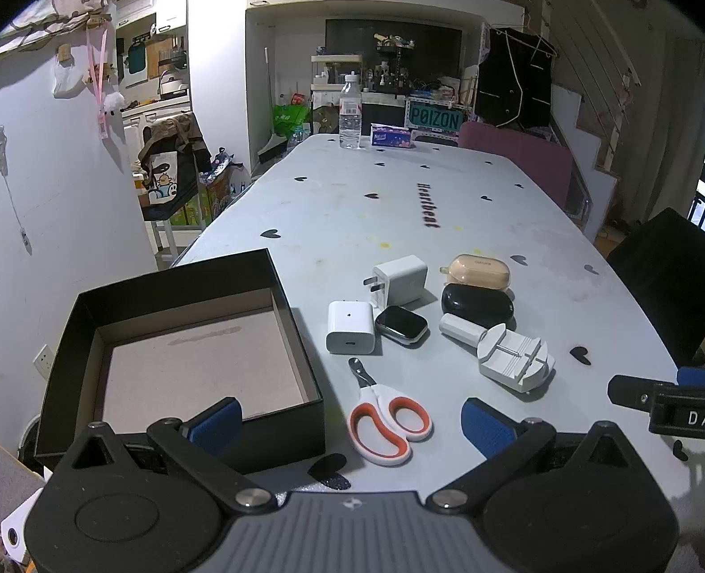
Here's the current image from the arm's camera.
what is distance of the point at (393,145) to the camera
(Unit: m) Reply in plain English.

The range from the camera to the point at (393,145) is 0.941 metres.

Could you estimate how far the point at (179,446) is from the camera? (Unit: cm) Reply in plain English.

The z-distance from the camera to the point at (179,446) is 7.0 centimetres.

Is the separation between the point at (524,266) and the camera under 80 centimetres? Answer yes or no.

Yes

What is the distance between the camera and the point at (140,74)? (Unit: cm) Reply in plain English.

The range from the camera to the point at (140,74) is 203.2 centimetres.

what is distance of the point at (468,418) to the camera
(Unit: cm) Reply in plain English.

The point at (468,418) lies at roughly 12.6 centimetres from the camera.

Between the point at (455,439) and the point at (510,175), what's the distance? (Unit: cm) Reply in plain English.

Between the point at (455,439) and the point at (510,175), the distance is 84.1 centimetres.

